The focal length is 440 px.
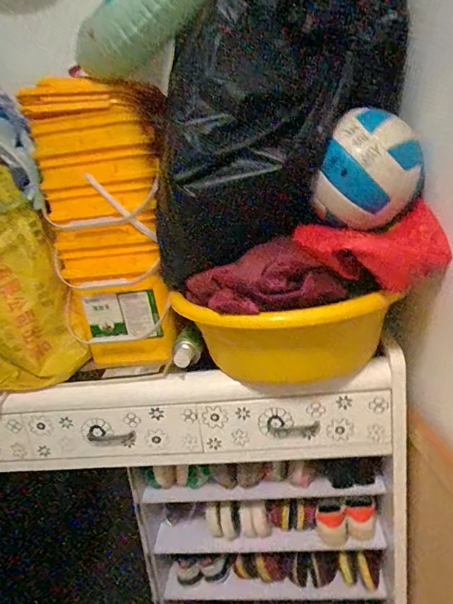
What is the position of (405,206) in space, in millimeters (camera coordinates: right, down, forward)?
(301, -160, 732)

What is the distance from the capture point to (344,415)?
84.7 cm

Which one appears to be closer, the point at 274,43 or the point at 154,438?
the point at 274,43

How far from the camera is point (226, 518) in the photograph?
3.471ft

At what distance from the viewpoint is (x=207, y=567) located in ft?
3.69

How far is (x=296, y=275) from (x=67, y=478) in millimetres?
717

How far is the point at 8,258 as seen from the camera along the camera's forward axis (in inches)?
35.72

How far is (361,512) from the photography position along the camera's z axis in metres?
1.03

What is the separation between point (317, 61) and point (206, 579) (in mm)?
1206

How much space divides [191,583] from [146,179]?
101.4cm

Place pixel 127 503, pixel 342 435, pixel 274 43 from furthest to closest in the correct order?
1. pixel 127 503
2. pixel 342 435
3. pixel 274 43

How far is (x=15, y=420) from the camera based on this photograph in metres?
0.92

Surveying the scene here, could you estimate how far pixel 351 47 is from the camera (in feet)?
2.28

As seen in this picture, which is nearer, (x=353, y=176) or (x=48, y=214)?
(x=353, y=176)

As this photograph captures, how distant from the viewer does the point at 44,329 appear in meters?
0.90

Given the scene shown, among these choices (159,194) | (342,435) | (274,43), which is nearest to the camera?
(274,43)

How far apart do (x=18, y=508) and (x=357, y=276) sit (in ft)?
3.06

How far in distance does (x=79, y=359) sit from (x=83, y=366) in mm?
18

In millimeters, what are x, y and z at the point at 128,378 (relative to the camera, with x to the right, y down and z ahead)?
(-204, 158, 905)

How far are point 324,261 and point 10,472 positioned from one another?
32.57 inches

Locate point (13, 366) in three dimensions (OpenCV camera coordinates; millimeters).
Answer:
(-467, 143, 957)

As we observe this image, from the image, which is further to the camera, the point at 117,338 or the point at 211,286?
the point at 117,338

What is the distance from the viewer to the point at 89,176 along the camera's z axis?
0.81 meters
